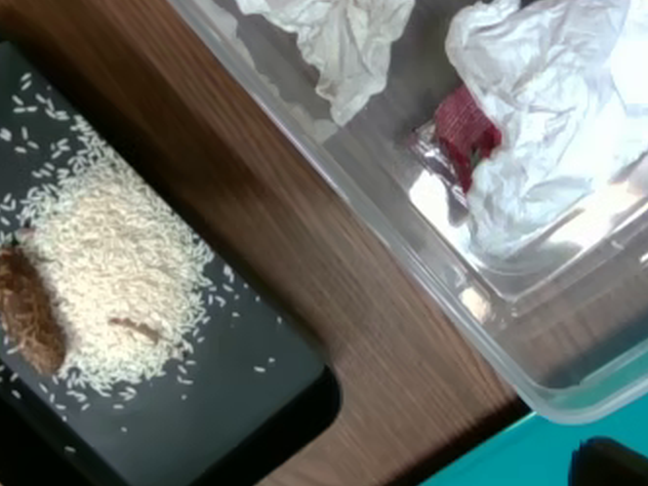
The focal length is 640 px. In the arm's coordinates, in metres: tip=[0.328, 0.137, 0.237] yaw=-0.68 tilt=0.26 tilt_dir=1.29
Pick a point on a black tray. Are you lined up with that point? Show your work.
Black tray: pixel (121, 469)
Where the gripper would land: (317, 204)
Error right in the image: about -0.113 m
Error up in the image: about -0.165 m
Image right, in the arm's axes = (cos(yaw), sin(yaw)) = (cos(-0.68), sin(-0.68)) = (0.778, -0.629)
Image up, in the arm's axes = (-sin(yaw), cos(yaw)) = (0.629, 0.778)
Move = error right * image right + error up * image up = -0.113 * (0.778, -0.629) + (-0.165) * (0.629, 0.778) = (-0.192, -0.057) m
Goal = tip + move = (0.328, 0.137) + (-0.192, -0.057) = (0.136, 0.080) m
Distance to move = sqrt((-0.192)^2 + (-0.057)^2) = 0.200 m
Lined up (within 0.02 m)? 0.200 >= 0.02, so no
